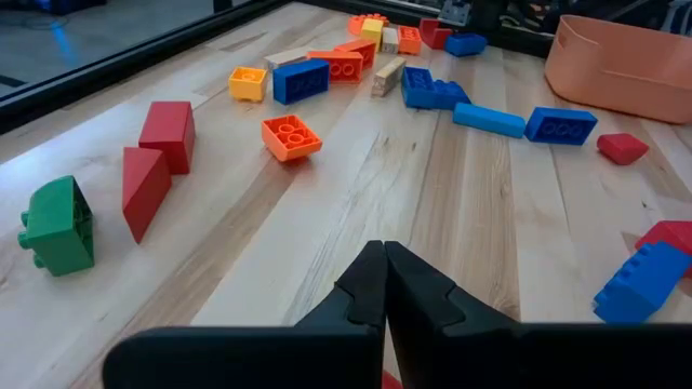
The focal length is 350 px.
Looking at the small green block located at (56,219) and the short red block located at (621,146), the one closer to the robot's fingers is the small green block.
